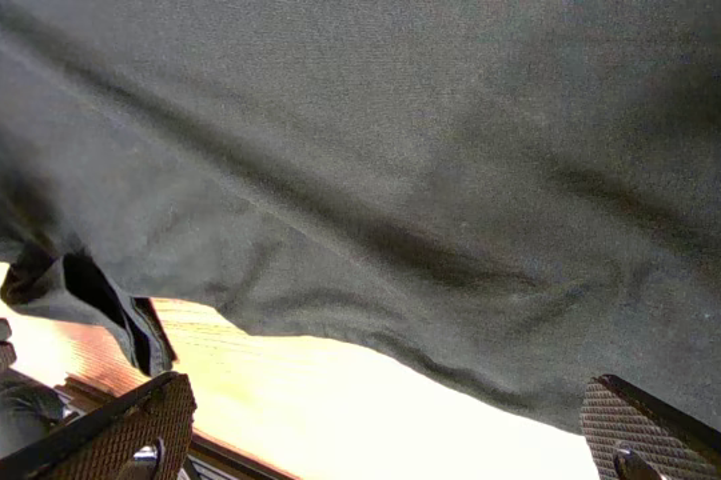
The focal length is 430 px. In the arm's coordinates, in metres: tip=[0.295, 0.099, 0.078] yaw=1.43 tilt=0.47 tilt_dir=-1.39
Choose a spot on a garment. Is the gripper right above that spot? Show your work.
Garment: pixel (485, 187)
Going straight down, the gripper lands at: (490, 217)
Error right in the image: about -0.004 m
Error up in the image: about 0.012 m
Image right, in the arm's axes = (cos(yaw), sin(yaw)) = (cos(1.43), sin(1.43)) = (0.140, 0.990)
Image up, in the arm's axes = (-sin(yaw), cos(yaw)) = (-0.990, 0.140)
Move = error right * image right + error up * image up = -0.004 * (0.140, 0.990) + 0.012 * (-0.990, 0.140) = (-0.012, -0.002) m
Goal = tip + move = (0.295, 0.099) + (-0.012, -0.002) = (0.283, 0.097) m
Distance to move = sqrt((-0.012)^2 + (-0.002)^2) = 0.012 m
Lined up (within 0.02 m)? 0.012 < 0.02, so yes
